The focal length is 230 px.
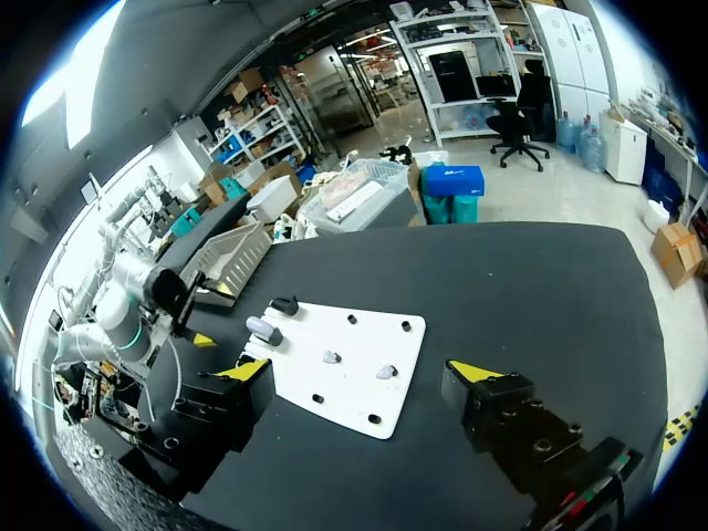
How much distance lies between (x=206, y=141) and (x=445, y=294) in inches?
223.13

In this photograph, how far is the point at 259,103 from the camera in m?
2.567

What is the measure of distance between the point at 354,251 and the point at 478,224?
239 millimetres

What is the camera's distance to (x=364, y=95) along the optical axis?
4.085m

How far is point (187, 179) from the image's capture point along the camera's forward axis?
3.570m

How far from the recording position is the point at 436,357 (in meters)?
0.254

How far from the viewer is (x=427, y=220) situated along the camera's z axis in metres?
1.370

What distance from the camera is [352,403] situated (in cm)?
24.9

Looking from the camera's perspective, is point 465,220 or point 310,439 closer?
point 310,439

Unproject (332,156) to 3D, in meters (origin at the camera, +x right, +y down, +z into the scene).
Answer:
(-0.443, -2.026, 3.506)

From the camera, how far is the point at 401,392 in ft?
0.778

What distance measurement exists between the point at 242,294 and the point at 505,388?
0.571 metres

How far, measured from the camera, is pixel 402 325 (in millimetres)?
288

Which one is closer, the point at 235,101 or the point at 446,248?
the point at 446,248

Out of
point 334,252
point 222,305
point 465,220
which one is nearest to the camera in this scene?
point 334,252

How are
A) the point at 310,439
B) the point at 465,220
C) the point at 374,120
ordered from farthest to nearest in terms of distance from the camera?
the point at 374,120 > the point at 465,220 > the point at 310,439

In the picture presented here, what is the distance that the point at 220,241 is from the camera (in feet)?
2.335

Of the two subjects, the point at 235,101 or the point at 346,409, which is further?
the point at 235,101

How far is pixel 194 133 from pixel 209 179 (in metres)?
2.093

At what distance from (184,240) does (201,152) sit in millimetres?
3738

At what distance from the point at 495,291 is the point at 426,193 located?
109.5 centimetres

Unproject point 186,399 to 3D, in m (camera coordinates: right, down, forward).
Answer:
(-0.058, 0.041, 0.055)

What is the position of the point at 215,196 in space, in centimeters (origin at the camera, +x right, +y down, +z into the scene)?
(-220.4, -125.1, 293.3)
